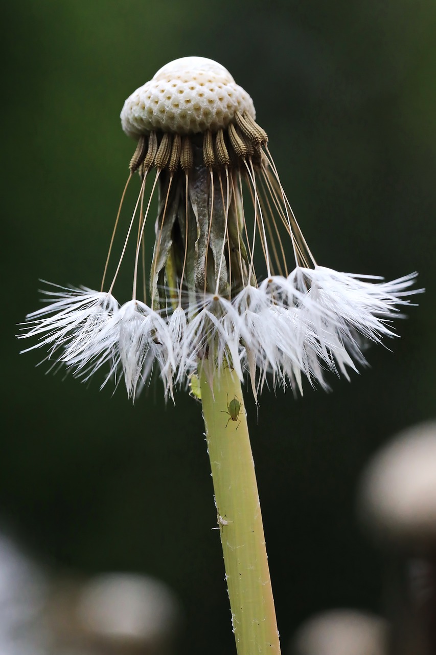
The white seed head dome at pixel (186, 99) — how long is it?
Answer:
around 1.2 centimeters
